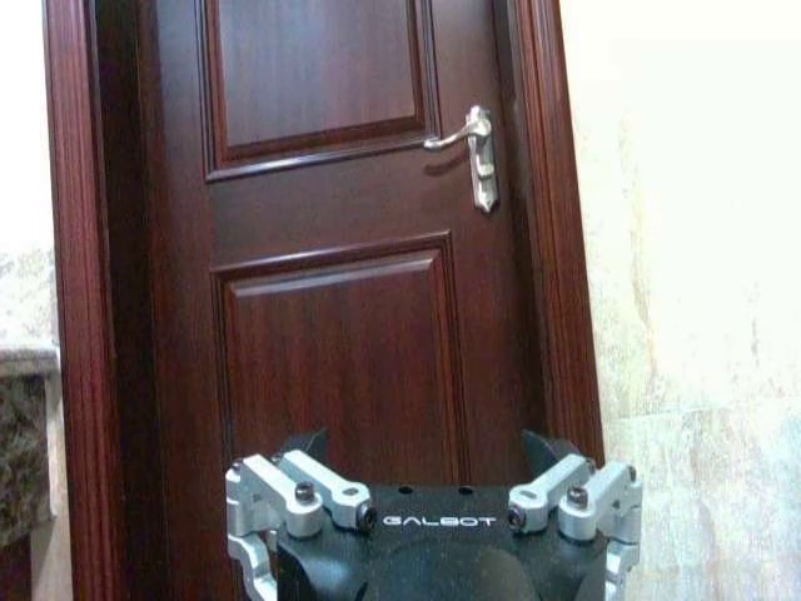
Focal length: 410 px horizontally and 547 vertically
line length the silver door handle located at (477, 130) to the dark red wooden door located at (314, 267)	34.0 cm.
